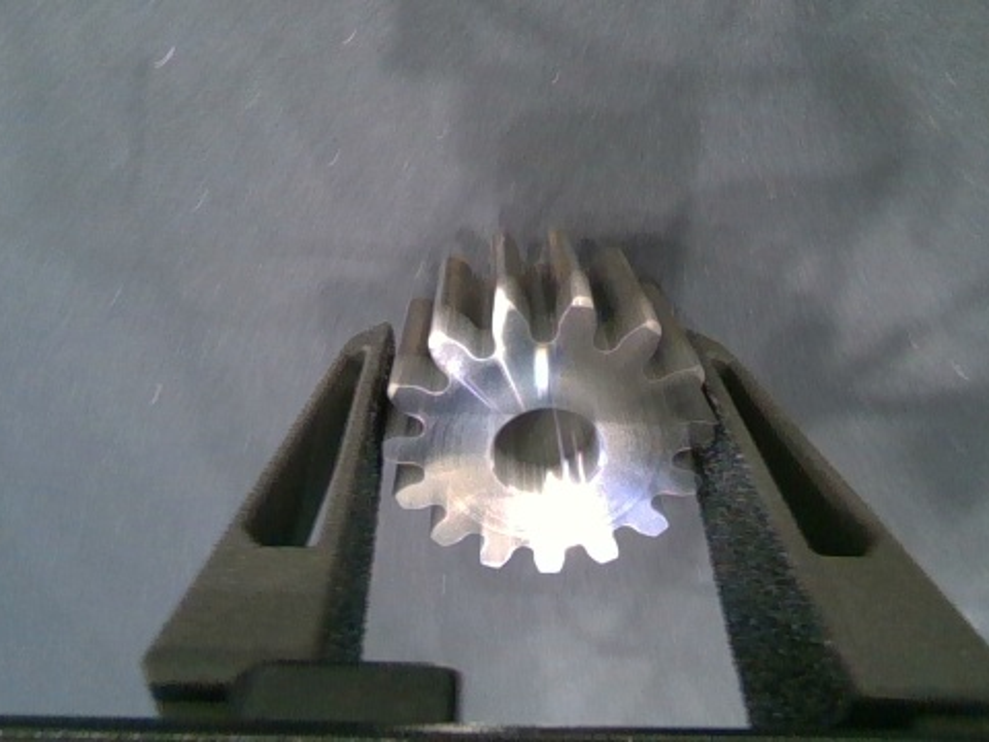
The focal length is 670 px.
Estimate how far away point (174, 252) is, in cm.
13.6
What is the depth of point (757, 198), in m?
0.127
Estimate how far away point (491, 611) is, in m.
0.186
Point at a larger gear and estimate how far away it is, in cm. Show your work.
Location: (547, 378)
Edges: (394, 366), (691, 442)
Apparent size = sqrt((691 - 394)**2 + (442 - 366)**2) = 307 px
Physical size ~ 4.7 cm
Depth = focal length * physical size / apparent size = 670 * 4.7 / 307 = 10.3 cm
